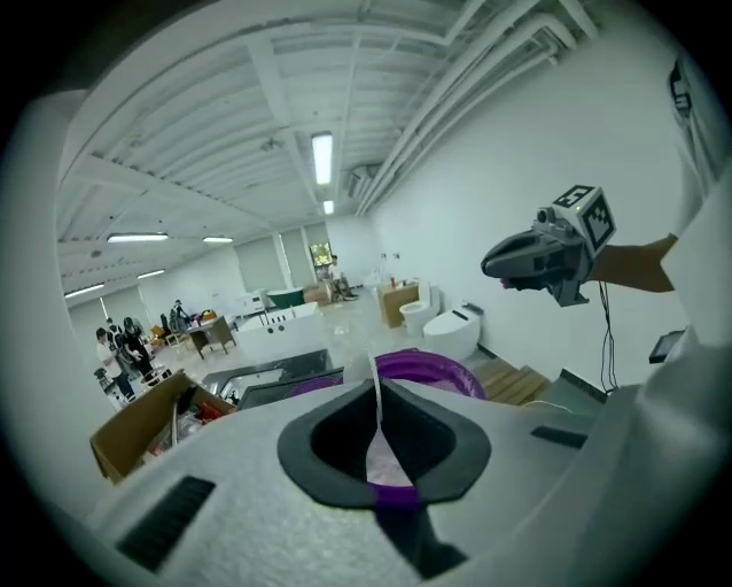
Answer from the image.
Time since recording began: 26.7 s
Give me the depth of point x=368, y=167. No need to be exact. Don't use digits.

Nine feet

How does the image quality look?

Somewhat soft, with fisheye distortion and dark corners.

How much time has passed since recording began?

26.7 s

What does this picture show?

A fisheye view from a gripper looks out over a large white room with toilets, a bathtub, an open cardboard box, several people in the background and another hand-held gripper on the right.

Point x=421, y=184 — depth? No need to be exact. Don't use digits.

Seven feet

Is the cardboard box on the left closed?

No, it's open.

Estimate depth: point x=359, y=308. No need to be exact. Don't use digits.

Fourteen feet

